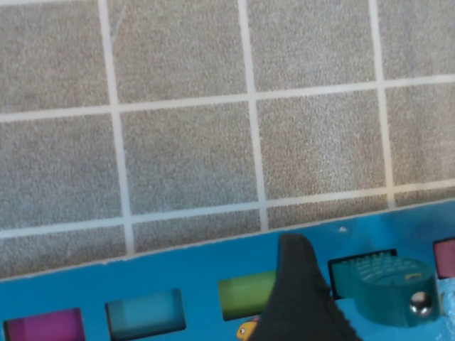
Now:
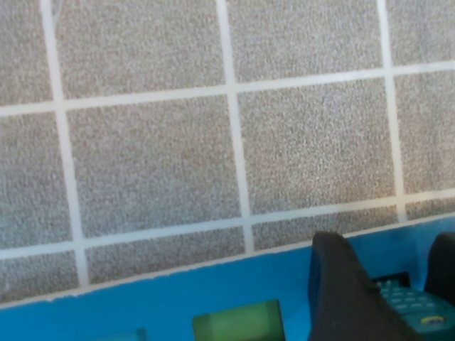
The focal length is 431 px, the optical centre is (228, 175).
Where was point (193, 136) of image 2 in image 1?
[219, 134]
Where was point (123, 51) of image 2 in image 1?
[166, 66]
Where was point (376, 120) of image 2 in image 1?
[370, 124]
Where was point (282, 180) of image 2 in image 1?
[292, 171]
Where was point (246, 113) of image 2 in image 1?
[263, 116]
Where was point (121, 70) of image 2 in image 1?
[164, 81]
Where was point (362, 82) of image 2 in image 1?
[358, 92]
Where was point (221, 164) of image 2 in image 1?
[242, 158]
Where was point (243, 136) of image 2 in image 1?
[260, 135]
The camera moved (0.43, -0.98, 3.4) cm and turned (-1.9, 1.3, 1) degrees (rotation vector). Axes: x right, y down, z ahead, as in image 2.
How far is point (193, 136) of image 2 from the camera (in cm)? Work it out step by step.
Match in image 1: (219, 134)
Lens distortion: small
Corrected for the turn = (219, 134) rotated by (1.9, -1.3, -1) degrees = (208, 120)
Parallax in y = 120 - 136 = -16 px
Pixels from centre = 120 - 175 = -55 px
Depth = (focal length · move down - pixels from centre · move ahead) / parallax = (431 · (-0.98) - (-55) · 3.4) / (-16) = (-422.38 - (-187)) / (-16) = -235.38 / (-16) = 14.7 cm
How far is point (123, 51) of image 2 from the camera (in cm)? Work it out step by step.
Match in image 1: (166, 66)
Lens distortion: small
Corrected for the turn = (166, 66) rotated by (1.9, -1.3, -1) degrees = (153, 51)
Parallax in x = 153 - 123 = 30 px
Pixels from centre = 153 - 228 = -75 px
Depth = (focal length · move right - pixels from centre · move ahead) / parallax = (431 · 0.43 - (-75) · 3.4) / 30 = (185.33 - (-255)) / 30 = 440.33 / 30 = 14.7 cm
